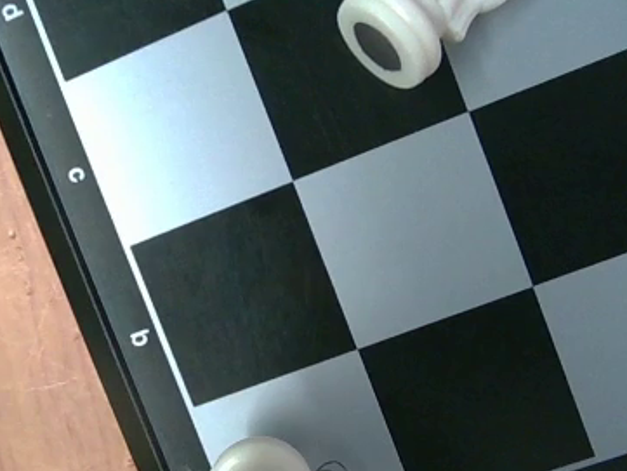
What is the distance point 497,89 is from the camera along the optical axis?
0.385 ft

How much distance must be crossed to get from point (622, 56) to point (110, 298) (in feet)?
0.315

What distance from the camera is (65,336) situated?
13.8 centimetres

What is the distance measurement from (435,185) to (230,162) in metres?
0.035

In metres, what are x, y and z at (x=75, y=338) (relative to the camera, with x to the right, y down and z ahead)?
(-0.050, 0.022, 0.138)

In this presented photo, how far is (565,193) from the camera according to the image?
0.118 meters

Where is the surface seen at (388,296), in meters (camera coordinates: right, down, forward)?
(0.013, 0.011, 0.120)

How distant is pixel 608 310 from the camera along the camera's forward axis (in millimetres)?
119

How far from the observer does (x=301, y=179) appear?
11.9 centimetres

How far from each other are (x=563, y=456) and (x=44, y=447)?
0.339 ft

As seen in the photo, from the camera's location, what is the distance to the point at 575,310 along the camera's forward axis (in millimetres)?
119

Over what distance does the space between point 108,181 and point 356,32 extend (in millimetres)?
50

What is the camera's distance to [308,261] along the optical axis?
12.0cm

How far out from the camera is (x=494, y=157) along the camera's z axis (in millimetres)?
118

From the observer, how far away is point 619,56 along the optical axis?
0.383ft

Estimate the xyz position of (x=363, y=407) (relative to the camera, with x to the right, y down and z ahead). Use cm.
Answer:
(0.9, 3.1, 12.1)

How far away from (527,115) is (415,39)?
2.7 cm

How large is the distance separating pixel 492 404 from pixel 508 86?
0.054m
